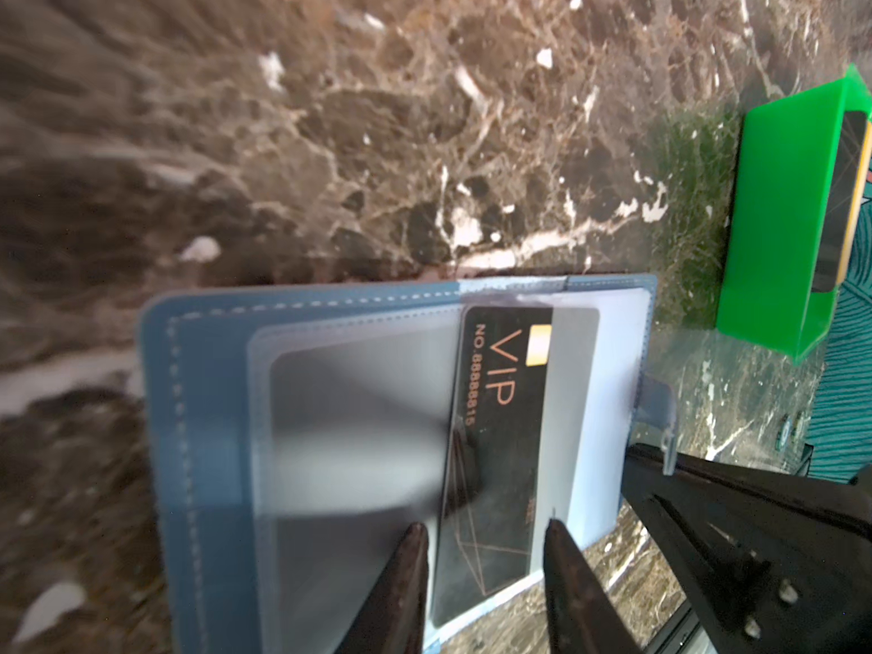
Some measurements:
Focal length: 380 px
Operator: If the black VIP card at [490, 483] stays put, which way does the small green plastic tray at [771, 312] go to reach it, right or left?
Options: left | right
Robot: left
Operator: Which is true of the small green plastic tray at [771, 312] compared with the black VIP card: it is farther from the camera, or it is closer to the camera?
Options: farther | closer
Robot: farther
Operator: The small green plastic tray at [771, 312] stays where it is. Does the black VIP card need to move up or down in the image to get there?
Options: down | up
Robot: up
